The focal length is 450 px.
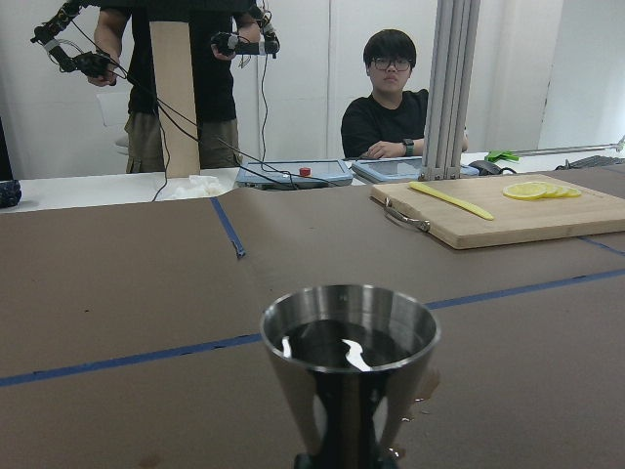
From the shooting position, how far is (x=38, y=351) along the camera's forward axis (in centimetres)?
32.6

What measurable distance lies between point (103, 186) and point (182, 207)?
2.039ft

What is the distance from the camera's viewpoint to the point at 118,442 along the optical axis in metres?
0.248

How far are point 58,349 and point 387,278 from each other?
28.4 cm

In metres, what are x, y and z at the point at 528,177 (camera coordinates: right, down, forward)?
(0.370, -0.102, 0.778)

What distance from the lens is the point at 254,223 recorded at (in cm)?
59.3

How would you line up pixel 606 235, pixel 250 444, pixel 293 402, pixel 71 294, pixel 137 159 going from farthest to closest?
pixel 137 159 → pixel 606 235 → pixel 71 294 → pixel 250 444 → pixel 293 402

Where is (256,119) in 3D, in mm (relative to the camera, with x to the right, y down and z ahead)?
(-317, -658, 2545)

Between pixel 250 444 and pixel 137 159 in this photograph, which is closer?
pixel 250 444

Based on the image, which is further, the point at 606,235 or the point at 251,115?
the point at 251,115

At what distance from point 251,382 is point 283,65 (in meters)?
2.440

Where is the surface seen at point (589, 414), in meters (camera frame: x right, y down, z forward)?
(0.165, 0.106, 0.270)

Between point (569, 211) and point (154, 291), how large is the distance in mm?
515

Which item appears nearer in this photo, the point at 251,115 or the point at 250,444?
the point at 250,444

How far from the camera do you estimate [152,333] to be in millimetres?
349

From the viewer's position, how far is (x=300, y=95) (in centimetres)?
258.6

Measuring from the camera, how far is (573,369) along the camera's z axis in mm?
311

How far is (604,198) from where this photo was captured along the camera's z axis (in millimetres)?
654

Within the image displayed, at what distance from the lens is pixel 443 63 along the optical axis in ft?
2.364

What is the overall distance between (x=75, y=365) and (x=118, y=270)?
15.9 cm

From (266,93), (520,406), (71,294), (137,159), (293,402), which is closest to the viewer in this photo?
(293,402)

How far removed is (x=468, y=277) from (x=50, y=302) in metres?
0.384

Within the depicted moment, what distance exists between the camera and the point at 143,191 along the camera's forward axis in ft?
3.664
